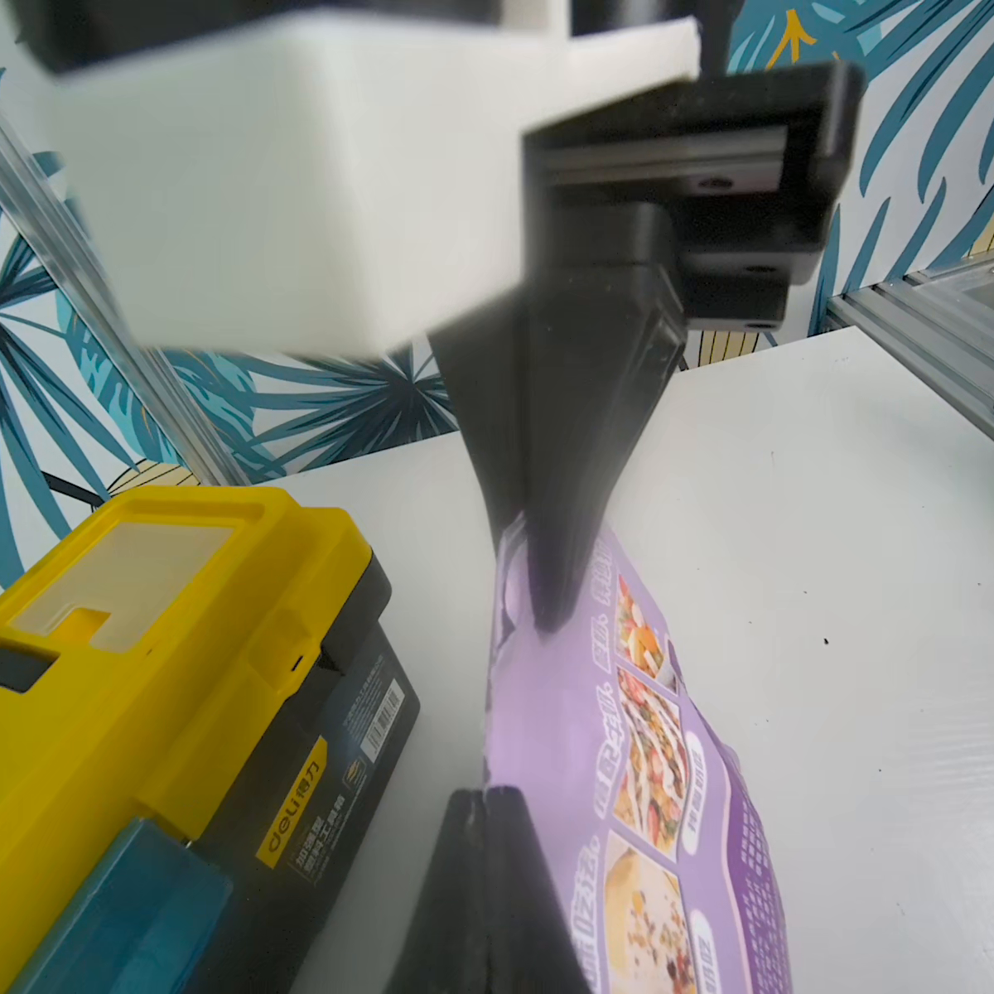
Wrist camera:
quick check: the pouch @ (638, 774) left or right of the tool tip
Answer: For the pouch @ (638, 774), it's right.
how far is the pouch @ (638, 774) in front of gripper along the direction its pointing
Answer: Roughly 0.034m ahead of the tips.
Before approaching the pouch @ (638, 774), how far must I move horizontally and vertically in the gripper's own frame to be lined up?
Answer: Shift 0.039m right and 0.036m down.
